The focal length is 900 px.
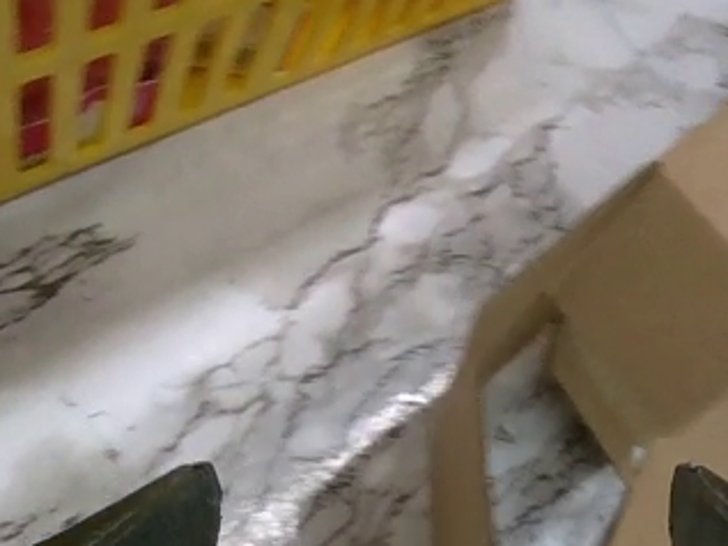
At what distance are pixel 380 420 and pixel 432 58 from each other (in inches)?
5.27

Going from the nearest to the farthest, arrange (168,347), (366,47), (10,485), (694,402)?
(694,402) → (10,485) → (168,347) → (366,47)

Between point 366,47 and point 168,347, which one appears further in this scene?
point 366,47

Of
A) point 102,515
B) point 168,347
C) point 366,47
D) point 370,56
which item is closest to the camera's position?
point 102,515

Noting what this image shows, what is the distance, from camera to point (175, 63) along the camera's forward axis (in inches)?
8.94

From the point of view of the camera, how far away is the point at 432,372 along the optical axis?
26.4 cm

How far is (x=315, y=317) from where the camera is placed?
262 mm

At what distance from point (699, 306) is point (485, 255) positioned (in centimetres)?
10.5

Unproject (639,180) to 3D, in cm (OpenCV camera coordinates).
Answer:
(5.8, -2.0, 18.8)

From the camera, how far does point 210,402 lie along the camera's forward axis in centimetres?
24.2

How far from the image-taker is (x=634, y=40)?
35.4 cm

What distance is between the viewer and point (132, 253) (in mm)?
255

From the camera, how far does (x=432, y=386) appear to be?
0.26m

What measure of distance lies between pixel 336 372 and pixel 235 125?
0.08 metres

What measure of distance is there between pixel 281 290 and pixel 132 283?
40mm

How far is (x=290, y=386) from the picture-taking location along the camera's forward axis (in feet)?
0.82

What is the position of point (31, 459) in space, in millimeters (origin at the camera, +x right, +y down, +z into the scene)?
(-80, 46, 224)

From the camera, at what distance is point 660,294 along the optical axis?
0.19 m

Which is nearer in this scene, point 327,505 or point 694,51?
point 327,505

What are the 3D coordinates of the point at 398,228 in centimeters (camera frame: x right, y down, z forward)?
(1.1, -1.3, 28.3)

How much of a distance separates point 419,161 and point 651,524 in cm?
13.6

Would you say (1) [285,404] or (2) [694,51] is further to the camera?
(2) [694,51]
